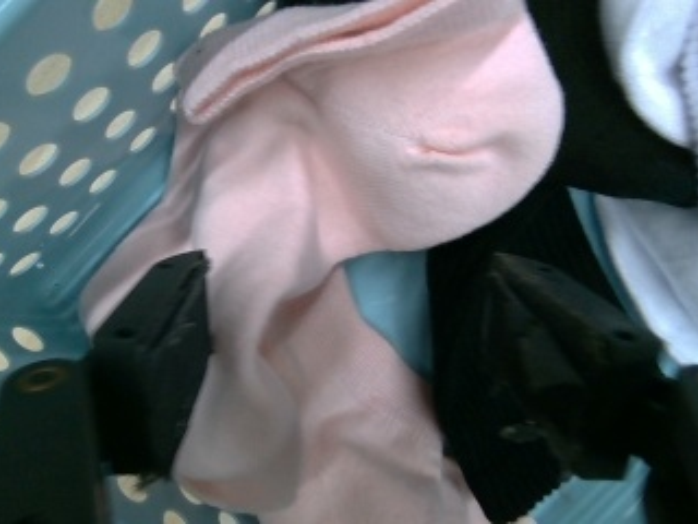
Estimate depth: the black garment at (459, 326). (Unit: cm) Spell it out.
Thirteen centimetres.
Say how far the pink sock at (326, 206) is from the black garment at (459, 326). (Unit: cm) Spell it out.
Five centimetres.
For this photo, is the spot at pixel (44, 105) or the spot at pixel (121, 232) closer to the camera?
The spot at pixel (44, 105).
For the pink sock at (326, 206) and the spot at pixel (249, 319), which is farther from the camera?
The pink sock at (326, 206).
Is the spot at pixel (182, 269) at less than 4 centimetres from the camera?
Nope.
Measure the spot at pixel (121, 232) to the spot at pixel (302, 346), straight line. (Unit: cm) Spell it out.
Six centimetres.
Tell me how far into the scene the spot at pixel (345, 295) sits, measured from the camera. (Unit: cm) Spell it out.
Fourteen centimetres.
